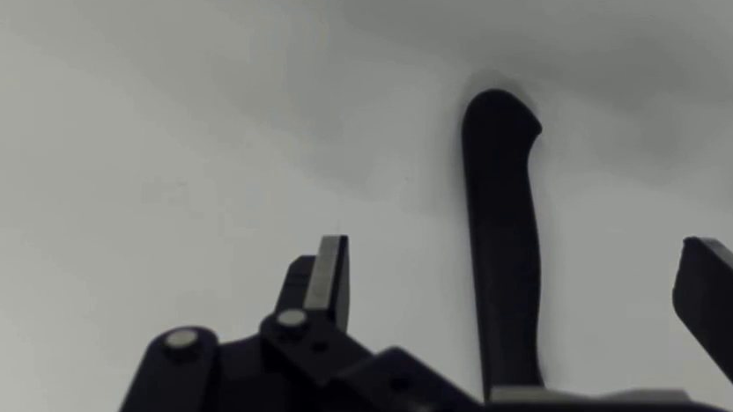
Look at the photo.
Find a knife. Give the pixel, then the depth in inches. (503, 237), 7 inches
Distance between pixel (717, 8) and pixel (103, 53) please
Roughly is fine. 7 inches.
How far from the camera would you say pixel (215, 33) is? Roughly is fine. 7 inches.
